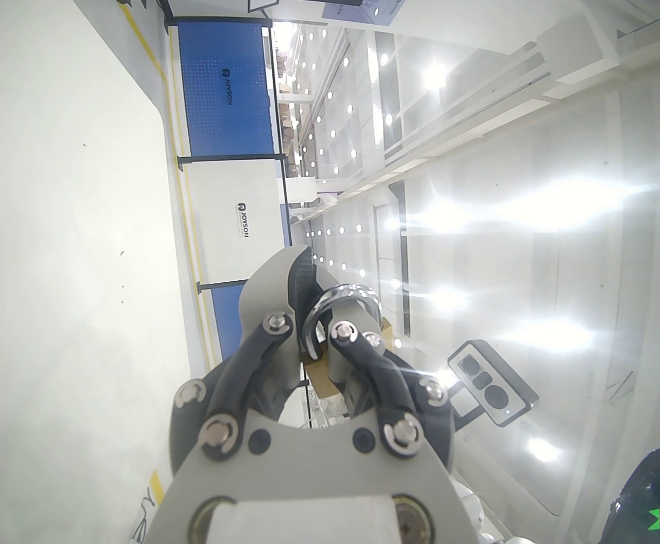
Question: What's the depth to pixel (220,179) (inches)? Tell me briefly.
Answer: The distance from the camera to pixel (220,179) is 108.3 in.

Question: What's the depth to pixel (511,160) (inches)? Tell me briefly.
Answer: The distance from the camera to pixel (511,160) is 118.0 in.

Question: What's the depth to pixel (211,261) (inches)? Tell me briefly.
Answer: The distance from the camera to pixel (211,261) is 113.9 in.

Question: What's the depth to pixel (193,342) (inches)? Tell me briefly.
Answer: The distance from the camera to pixel (193,342) is 107.4 in.

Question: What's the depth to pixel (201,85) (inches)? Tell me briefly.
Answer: The distance from the camera to pixel (201,85) is 99.1 in.

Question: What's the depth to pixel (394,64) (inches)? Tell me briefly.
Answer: The distance from the camera to pixel (394,64) is 184.6 in.

